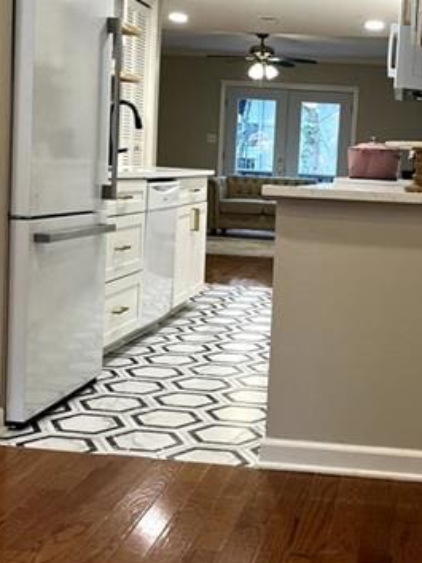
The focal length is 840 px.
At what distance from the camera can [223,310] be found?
18.1 feet

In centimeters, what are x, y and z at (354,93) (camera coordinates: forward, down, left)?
(1104, -252, -192)

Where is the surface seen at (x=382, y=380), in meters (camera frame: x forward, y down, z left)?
(2.63, 0.31, -0.54)

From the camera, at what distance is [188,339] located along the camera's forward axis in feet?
15.3

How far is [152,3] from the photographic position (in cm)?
627

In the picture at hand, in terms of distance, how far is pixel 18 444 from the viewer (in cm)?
291

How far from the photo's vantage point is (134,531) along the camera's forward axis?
2225 mm

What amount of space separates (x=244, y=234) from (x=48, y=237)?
25.0 ft

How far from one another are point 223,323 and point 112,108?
1927 millimetres

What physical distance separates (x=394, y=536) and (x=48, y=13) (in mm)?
2038

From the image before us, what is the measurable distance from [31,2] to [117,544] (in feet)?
5.79

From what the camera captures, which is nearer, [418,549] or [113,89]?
[418,549]

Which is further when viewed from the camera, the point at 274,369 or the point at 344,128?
the point at 344,128

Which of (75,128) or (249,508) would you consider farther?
(75,128)

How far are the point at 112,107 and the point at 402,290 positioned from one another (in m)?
1.55

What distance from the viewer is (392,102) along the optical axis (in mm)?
10836

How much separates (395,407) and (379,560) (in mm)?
644

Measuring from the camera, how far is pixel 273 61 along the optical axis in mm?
8551

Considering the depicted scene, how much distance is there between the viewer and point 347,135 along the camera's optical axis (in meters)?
11.2

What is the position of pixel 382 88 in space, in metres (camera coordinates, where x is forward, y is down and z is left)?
(10.91, -2.57, -2.28)

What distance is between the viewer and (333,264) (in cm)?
263

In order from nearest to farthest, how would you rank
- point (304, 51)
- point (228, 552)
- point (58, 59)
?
point (228, 552), point (58, 59), point (304, 51)

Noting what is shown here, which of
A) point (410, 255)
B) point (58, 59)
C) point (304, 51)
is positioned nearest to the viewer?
point (410, 255)
